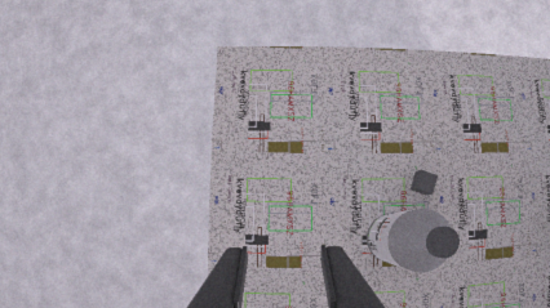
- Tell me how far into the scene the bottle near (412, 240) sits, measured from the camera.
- 393 millimetres
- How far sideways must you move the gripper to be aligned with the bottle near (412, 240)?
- 131 millimetres to the right
